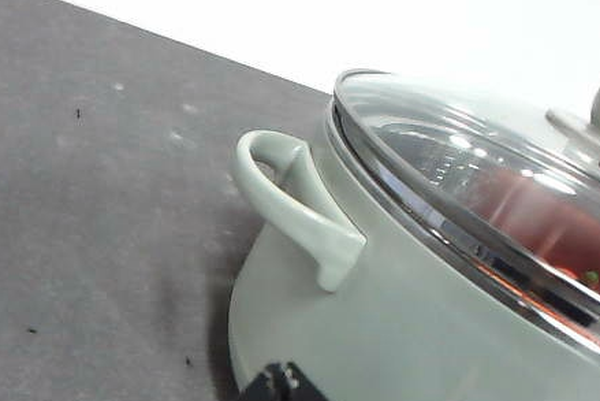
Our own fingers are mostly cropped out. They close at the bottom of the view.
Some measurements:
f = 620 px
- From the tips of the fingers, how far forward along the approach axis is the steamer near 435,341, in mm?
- approximately 57 mm
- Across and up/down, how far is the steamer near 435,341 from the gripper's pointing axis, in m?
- 0.048 m to the right; 0.020 m down
